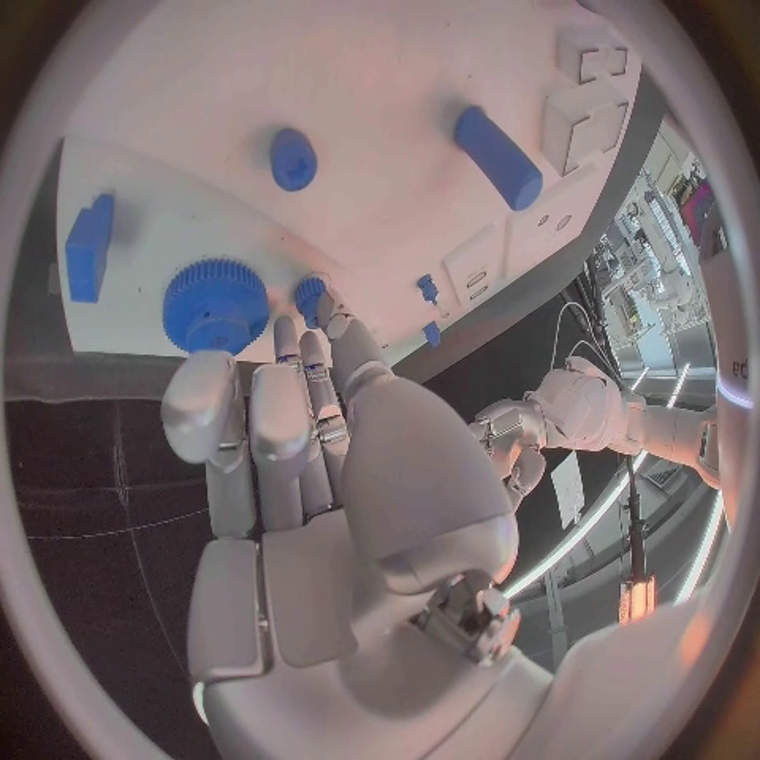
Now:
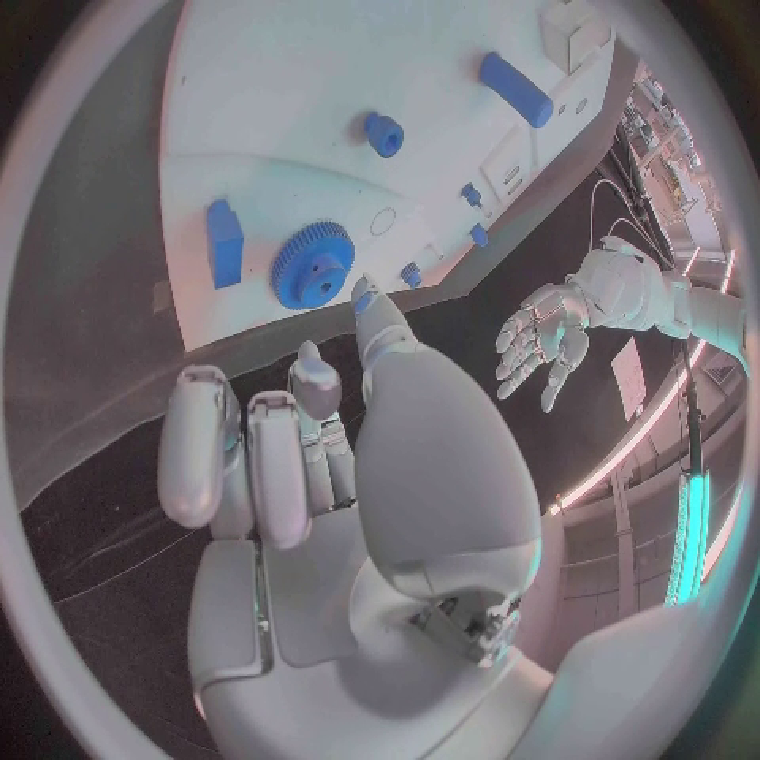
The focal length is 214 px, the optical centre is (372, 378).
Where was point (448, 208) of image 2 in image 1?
[398, 295]
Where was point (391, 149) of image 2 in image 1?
[297, 180]
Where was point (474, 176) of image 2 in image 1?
[433, 269]
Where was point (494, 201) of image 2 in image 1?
[453, 303]
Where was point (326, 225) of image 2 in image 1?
[233, 266]
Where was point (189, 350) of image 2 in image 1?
[76, 350]
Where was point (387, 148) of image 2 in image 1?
[289, 175]
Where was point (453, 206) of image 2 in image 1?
[404, 295]
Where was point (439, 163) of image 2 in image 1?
[389, 237]
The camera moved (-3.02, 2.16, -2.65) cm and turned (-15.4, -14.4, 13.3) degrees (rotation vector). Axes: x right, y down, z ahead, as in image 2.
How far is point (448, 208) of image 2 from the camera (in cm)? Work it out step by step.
In image 1: (398, 295)
Lens distortion: too large to triangulate
Estimated depth ≈ 18.6 cm
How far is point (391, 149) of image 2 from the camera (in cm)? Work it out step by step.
In image 1: (297, 180)
Lens distortion: too large to triangulate
Estimated depth ≈ 6.8 cm
